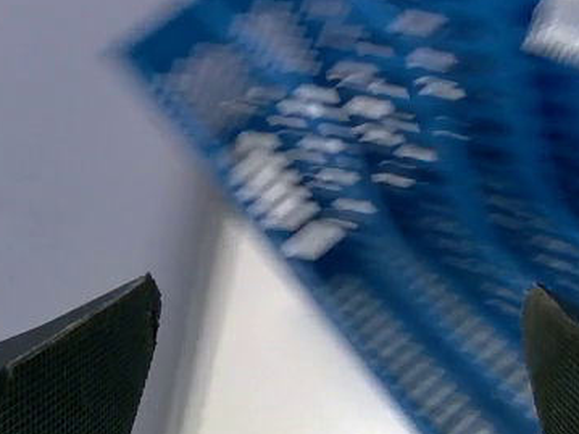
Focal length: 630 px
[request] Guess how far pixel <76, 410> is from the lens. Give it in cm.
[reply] 11.3 cm
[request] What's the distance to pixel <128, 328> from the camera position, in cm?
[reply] 13.5 cm
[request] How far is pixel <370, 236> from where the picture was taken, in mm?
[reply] 534 mm
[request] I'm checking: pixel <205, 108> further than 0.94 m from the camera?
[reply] no
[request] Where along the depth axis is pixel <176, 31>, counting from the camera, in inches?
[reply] 14.0 in
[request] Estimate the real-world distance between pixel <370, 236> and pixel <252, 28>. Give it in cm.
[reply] 22.1 cm
